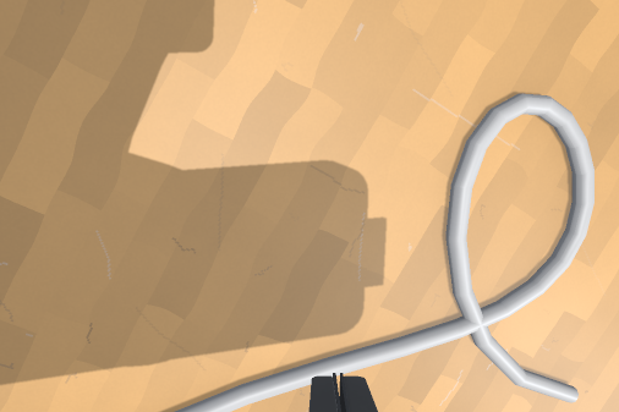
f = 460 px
1. Report the depth value at the surface at (1, 268). Use a full sentence.
The camera is separated from the surface at (1, 268) by 120 mm.
2. Please give the horizontal and the vertical move that line up the jaws with the surface at (1, 268). Use a full sentence.
You point straight at the surface at (1, 268) after moving 86 mm left and 20 mm up.
